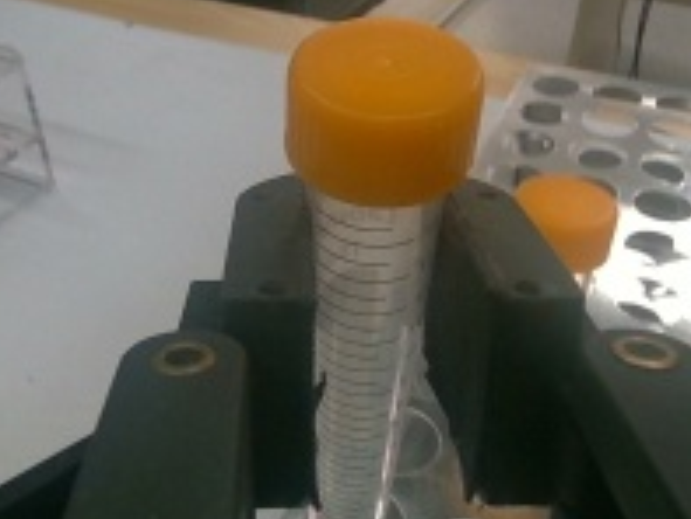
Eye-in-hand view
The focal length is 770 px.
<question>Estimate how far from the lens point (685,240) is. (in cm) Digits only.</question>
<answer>23.2</answer>
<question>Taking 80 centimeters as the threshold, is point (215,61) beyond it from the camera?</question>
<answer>No.</answer>
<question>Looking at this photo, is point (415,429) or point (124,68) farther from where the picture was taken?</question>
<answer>point (124,68)</answer>
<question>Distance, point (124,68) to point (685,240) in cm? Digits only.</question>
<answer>36.2</answer>
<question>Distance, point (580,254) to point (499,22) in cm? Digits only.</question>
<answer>219.2</answer>
